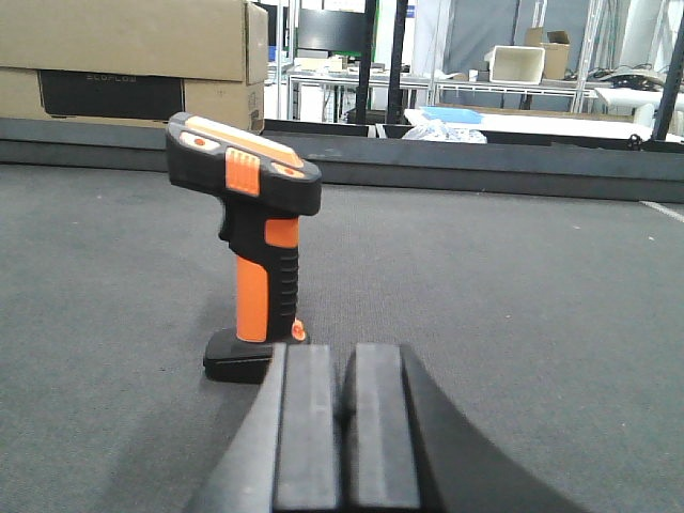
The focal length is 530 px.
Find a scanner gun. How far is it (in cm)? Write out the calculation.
Pixel: (250, 239)
Edges: (243, 130), (243, 382)
Size in the image = 382 - 130 = 252 px
Actual size ≈ 17.9 cm
Depth = focal length × actual size / size in the image = 530 × 17.9 / 252 = 37.6 cm
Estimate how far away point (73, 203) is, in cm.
75.5
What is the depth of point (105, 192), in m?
0.81
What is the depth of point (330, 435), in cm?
8.6
